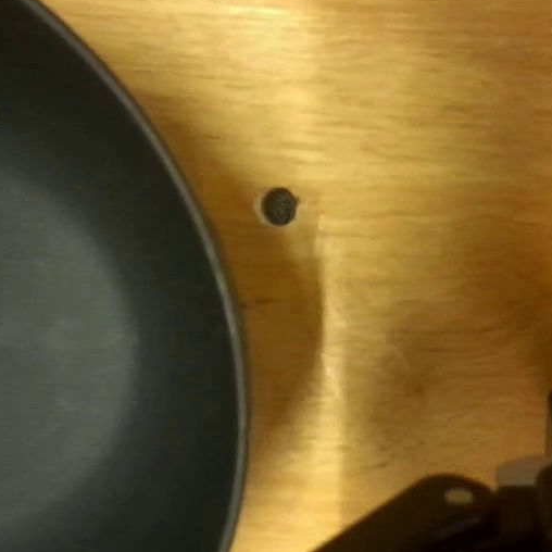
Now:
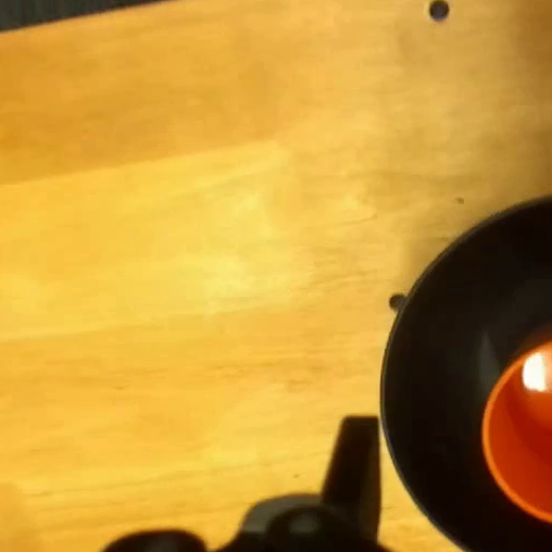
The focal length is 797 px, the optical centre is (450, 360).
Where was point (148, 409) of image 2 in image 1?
out of view
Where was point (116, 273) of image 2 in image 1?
out of view
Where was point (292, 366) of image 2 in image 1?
out of view
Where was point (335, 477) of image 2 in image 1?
on the gripper
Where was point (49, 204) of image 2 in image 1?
out of view
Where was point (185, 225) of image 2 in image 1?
out of view
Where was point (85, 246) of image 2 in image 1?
out of view
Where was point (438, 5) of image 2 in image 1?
out of view
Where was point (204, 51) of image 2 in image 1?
out of view
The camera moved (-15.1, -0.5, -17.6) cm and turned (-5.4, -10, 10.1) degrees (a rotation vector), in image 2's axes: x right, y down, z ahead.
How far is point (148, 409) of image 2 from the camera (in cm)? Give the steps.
Same point in image 1: out of view, so can't triangulate
Depth ≈ 42.4 cm
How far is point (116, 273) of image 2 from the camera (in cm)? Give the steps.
Same point in image 1: out of view, so can't triangulate
Depth ≈ 40.3 cm
